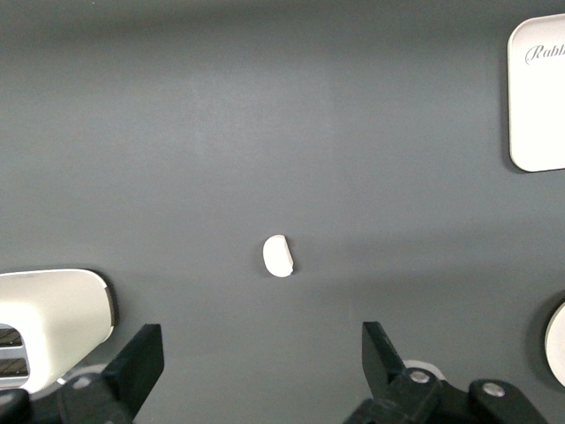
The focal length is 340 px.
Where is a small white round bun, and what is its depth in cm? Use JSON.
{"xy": [279, 262], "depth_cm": 53.1}
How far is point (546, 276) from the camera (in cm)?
55.5
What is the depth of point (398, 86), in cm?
52.1
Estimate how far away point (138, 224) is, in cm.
57.1
